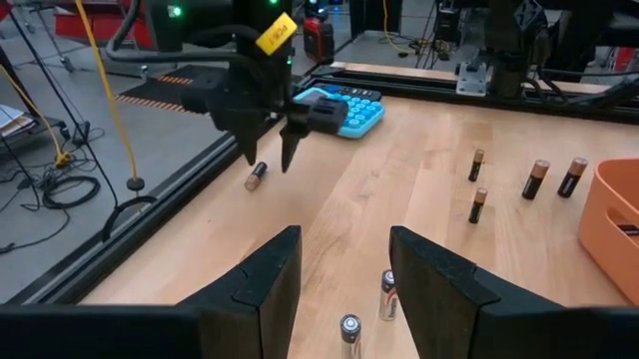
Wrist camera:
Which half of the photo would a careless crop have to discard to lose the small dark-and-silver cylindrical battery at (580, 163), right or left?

right

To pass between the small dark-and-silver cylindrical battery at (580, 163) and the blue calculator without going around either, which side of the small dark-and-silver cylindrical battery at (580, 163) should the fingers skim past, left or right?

left

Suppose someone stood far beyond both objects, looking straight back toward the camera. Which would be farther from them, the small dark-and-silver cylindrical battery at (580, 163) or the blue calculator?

the small dark-and-silver cylindrical battery

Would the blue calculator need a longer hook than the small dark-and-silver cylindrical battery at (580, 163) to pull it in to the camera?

yes

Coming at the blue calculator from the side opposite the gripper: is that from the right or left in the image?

right

